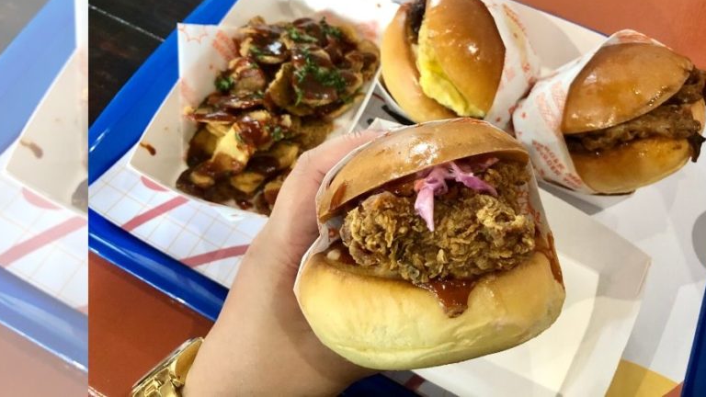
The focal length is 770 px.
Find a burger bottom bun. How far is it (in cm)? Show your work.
Pixel: (420, 315)
Endpoints: (306, 317), (560, 310)
Span in pixels = √((560 − 306)² + (317 − 310)²) = 254 px
Physical span ≈ 9.6 cm
Distance from the camera = focal length × physical span / span in pixels = 770 × 9.6 / 254 = 29.1 cm
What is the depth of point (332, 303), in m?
0.293
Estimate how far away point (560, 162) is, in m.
0.412
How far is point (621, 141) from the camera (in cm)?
39.9
